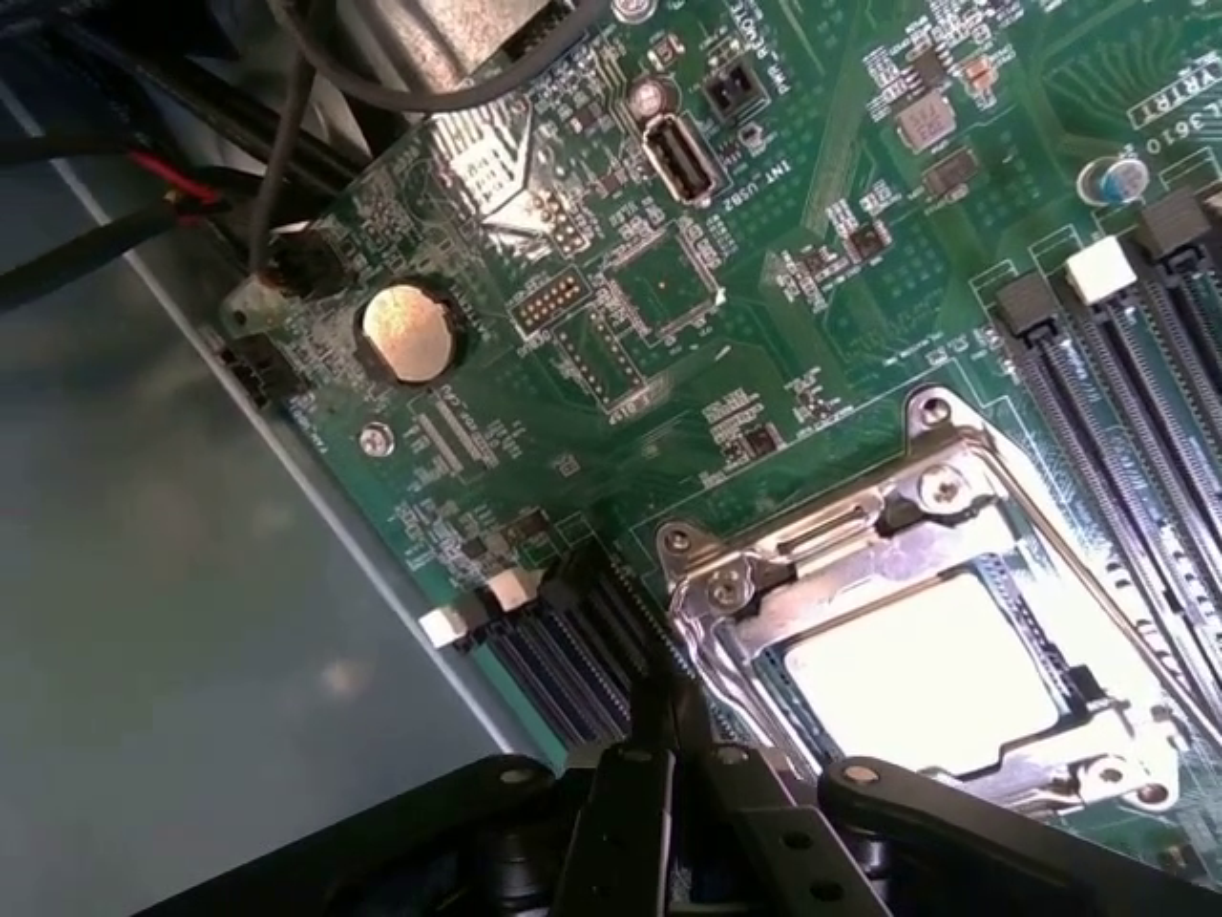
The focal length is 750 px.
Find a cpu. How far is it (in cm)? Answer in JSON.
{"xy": [928, 673], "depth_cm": 14.7}
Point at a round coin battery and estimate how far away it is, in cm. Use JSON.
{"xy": [409, 331], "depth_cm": 15.1}
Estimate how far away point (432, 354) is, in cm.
15.2
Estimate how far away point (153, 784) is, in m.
0.114
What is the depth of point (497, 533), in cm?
16.7
